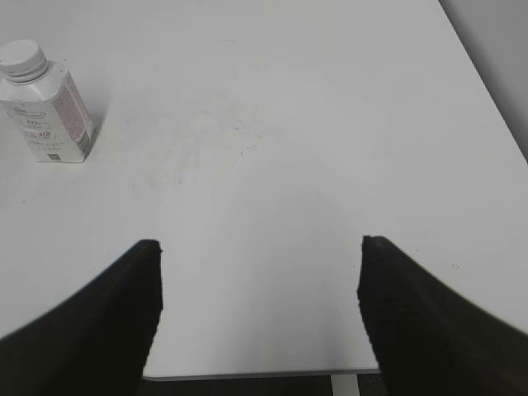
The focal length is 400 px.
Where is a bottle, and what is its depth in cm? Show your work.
Location: (50, 112)
Edge pixels: (13, 41), (69, 163)
Span in pixels = sqrt((69 - 13)^2 + (163 - 41)^2) = 134 px
Physical span ≈ 13.0 cm
Depth = focal length * physical span / span in pixels = 400 * 13.0 / 134 = 38.8 cm
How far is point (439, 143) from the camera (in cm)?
46.1
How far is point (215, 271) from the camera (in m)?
0.37
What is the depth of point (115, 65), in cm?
54.7
